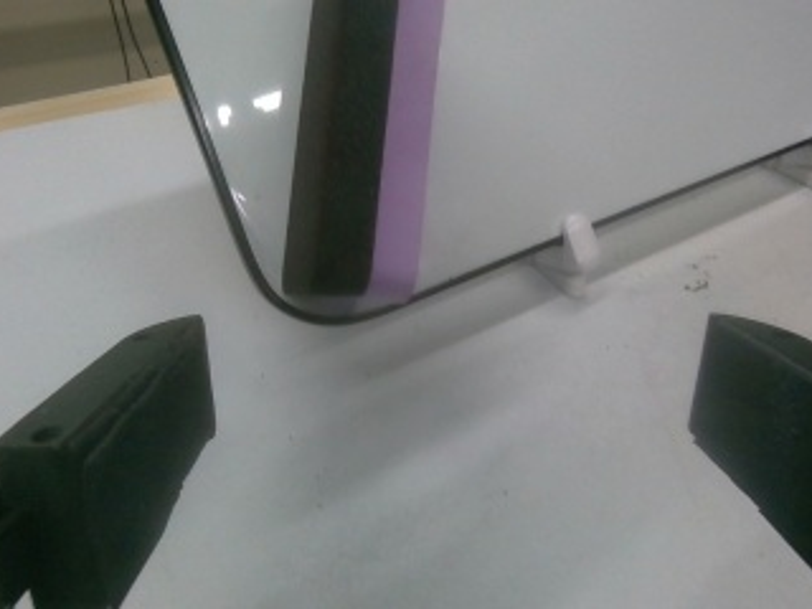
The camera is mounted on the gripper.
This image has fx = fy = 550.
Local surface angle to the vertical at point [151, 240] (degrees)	90 deg
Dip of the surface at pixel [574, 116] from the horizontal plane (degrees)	48 deg
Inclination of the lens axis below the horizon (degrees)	46 deg
